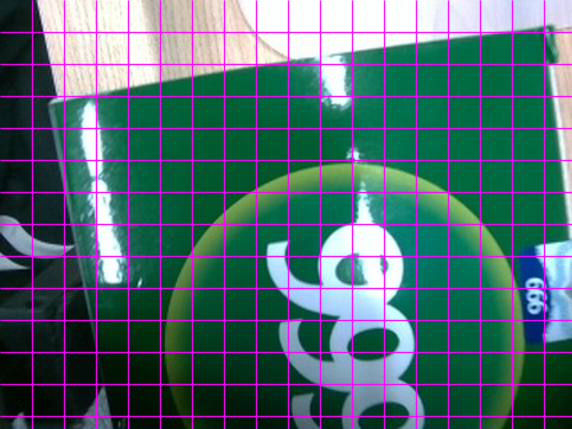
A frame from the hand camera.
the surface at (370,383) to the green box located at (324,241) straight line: 24 mm
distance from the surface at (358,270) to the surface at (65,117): 52 mm
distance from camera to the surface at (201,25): 136 mm
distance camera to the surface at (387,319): 62 mm
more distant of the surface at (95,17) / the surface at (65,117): the surface at (95,17)
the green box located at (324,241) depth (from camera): 61 mm
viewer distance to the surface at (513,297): 61 mm
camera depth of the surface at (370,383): 63 mm
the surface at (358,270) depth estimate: 61 mm
